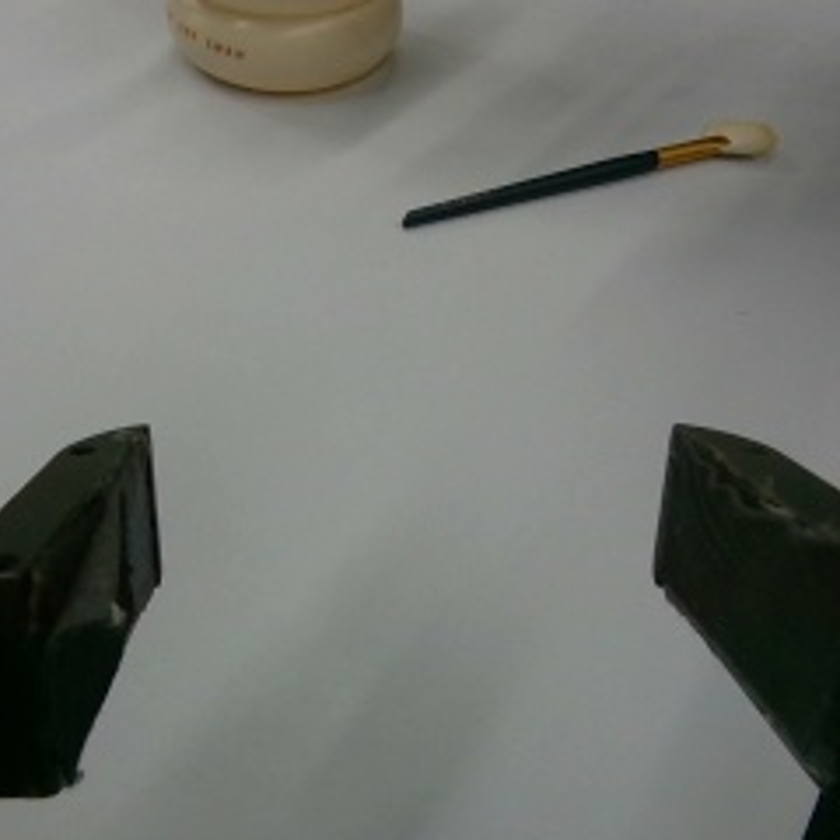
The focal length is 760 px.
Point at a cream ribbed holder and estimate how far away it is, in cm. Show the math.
Location: (274, 43)
Endpoints: (180, 47), (393, 47)
Size in pixels = 393 - 180 = 213 px
Real size ≈ 9.0 cm
Depth = focal length * real size / size in pixels = 760 * 9.0 / 213 = 32.1 cm
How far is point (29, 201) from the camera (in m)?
0.269
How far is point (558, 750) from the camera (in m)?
0.162
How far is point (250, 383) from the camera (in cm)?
22.1
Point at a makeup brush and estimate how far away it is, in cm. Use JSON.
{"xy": [733, 138], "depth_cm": 30.0}
